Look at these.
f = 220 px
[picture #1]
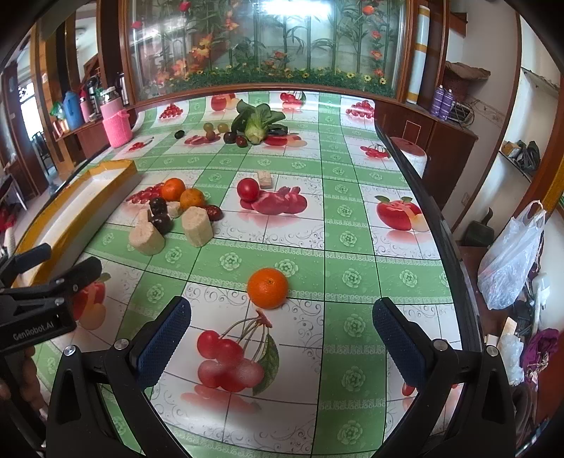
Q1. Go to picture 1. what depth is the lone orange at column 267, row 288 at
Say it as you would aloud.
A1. one hundred sixty-five millimetres

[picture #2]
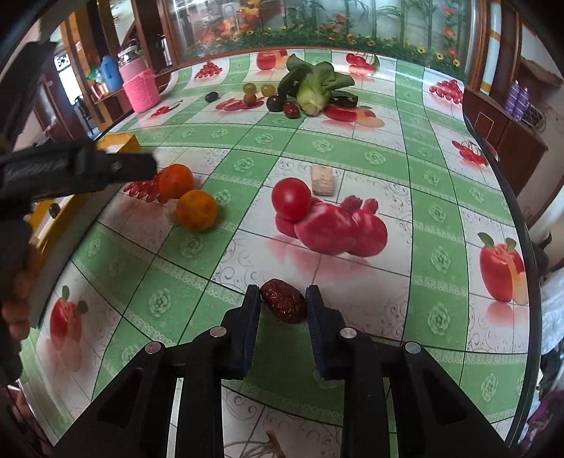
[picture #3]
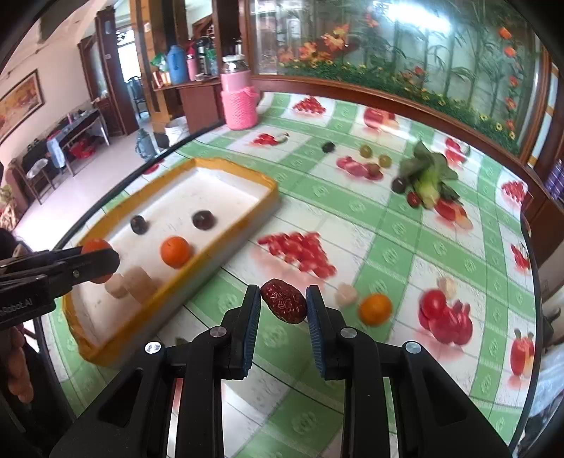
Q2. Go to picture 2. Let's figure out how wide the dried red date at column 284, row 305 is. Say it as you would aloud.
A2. twenty millimetres

